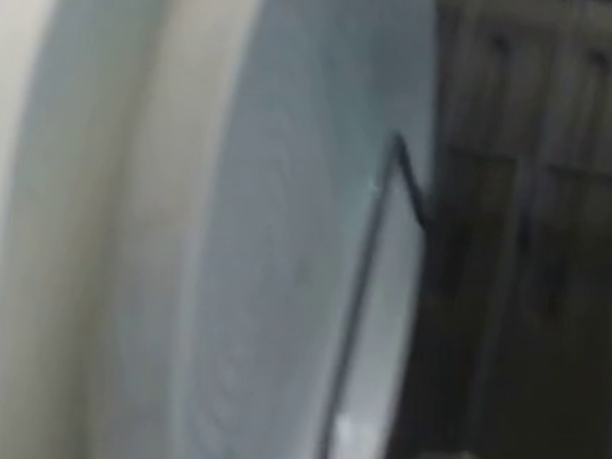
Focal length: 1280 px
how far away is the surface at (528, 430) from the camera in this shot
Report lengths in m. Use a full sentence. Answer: From the viewpoint of this photo, the surface at (528, 430) is 0.365 metres away.
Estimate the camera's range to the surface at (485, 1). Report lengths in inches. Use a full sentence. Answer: The surface at (485, 1) appears at a camera distance of 16.6 inches.
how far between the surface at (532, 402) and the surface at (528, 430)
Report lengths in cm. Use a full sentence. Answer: As the crow flies, the surface at (532, 402) to the surface at (528, 430) is 0.8 centimetres.
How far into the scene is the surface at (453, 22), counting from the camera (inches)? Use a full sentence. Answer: The surface at (453, 22) has a depth from the camera of 16.6 inches.
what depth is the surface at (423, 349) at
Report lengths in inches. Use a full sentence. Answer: From where the picture was taken, the surface at (423, 349) is about 15.0 inches away.
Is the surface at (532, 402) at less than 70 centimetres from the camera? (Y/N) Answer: Y
